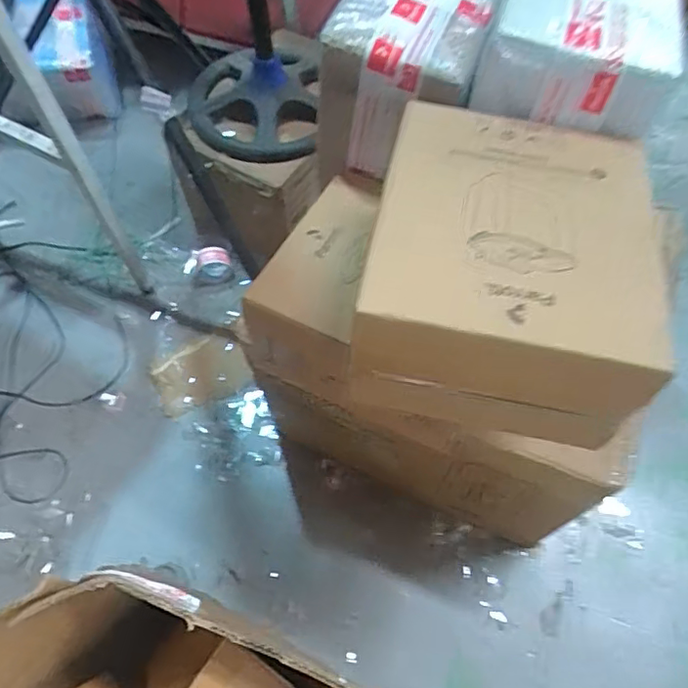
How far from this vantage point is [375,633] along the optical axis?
3.493ft

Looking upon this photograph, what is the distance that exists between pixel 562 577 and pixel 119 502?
93.6 cm

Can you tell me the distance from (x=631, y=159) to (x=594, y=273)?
0.525 ft

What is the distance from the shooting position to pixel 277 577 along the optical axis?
3.639 feet

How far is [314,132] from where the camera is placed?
1233mm

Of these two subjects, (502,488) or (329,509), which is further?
(329,509)

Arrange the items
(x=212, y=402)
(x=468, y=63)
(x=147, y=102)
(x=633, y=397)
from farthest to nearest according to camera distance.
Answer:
(x=212, y=402), (x=147, y=102), (x=468, y=63), (x=633, y=397)

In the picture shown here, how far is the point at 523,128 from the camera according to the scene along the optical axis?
586 millimetres

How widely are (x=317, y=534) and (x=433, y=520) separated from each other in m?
0.246

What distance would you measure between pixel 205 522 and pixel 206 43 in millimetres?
1410

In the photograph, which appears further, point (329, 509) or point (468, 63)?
point (329, 509)

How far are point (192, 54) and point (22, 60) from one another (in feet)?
2.038

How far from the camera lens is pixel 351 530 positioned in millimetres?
1140

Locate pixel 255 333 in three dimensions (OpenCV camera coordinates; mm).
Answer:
(-119, -14, 746)

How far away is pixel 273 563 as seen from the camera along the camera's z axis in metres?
1.128

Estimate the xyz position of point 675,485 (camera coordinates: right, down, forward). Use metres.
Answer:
(0.734, 0.312, 1.159)

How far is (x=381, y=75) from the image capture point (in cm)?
65.9

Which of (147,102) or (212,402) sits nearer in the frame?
(147,102)

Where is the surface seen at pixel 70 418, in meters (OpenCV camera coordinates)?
(-0.630, 0.174, 1.293)

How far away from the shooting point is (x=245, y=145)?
50.78 inches

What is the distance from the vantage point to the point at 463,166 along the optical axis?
1.867 feet

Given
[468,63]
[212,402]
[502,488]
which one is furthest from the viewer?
[212,402]

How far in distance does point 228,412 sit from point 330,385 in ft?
1.959
